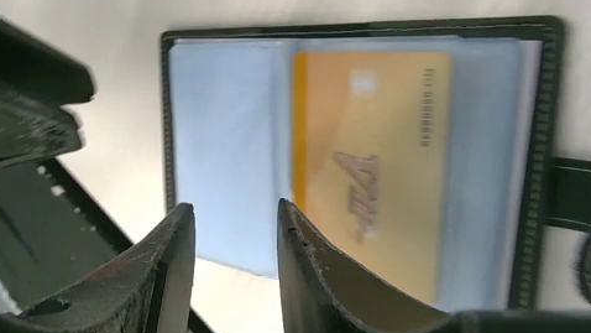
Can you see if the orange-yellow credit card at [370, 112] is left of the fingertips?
no

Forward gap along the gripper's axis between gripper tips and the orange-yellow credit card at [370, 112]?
Looks like 3.4 cm.

